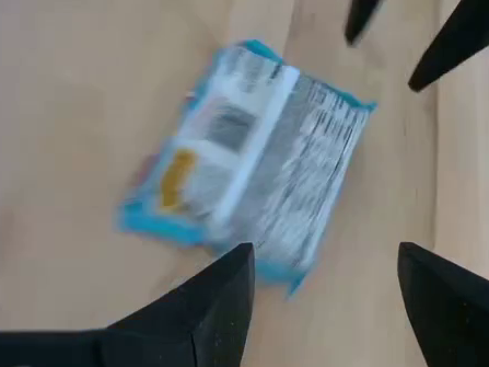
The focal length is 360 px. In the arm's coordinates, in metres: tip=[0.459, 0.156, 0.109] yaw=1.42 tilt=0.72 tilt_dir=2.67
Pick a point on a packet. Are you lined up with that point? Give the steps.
Packet: at (245, 160)
Where the gripper would land, going straight down: (272, 278)
Offset right in the picture: about -0.018 m
Offset up in the picture: about 0.064 m
Picture right, in the arm's axes = (cos(yaw), sin(yaw)) = (cos(1.42), sin(1.42)) = (0.150, 0.989)
Picture up, in the arm's axes = (-sin(yaw), cos(yaw)) = (-0.989, 0.150)
Move = offset right * picture right + offset up * picture up = -0.018 * (0.150, 0.989) + 0.064 * (-0.989, 0.150) = (-0.066, -0.008) m
Target = tip + move = (0.459, 0.156) + (-0.066, -0.008) = (0.393, 0.148) m
Distance to move = sqrt((-0.066)^2 + (-0.008)^2) = 0.066 m
Lined up (within 0.02 m)? 0.066 >= 0.02, so no
